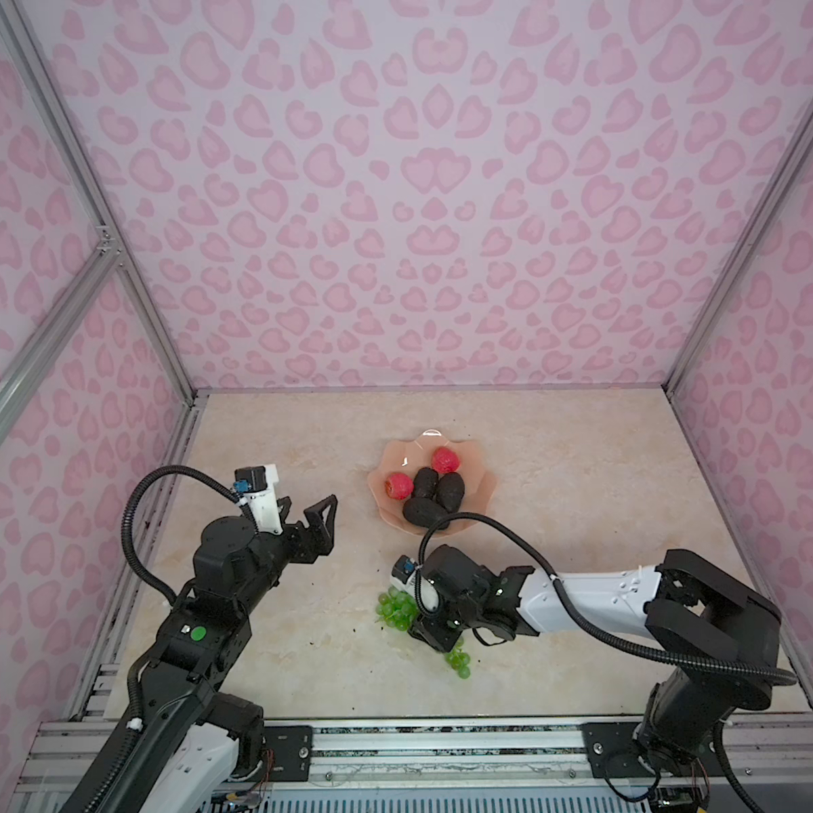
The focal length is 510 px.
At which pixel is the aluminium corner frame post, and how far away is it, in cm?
(24, 42), 71.6 cm
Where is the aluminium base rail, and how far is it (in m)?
(285, 765), 0.737 m
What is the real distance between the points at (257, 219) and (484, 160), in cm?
42.5
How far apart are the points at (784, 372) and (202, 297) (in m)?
1.143
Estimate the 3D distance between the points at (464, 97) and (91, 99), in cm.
58.5
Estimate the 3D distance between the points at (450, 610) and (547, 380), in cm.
70.8
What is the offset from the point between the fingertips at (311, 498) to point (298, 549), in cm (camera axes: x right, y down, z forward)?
0.0, 5.4, -9.1
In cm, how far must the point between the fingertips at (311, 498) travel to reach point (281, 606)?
26.1
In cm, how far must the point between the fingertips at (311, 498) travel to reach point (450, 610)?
26.4
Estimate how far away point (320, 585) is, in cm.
92.3
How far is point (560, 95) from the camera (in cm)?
80.7
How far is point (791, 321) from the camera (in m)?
0.903
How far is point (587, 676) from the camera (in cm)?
82.5
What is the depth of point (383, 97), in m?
0.809
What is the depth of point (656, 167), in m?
0.883
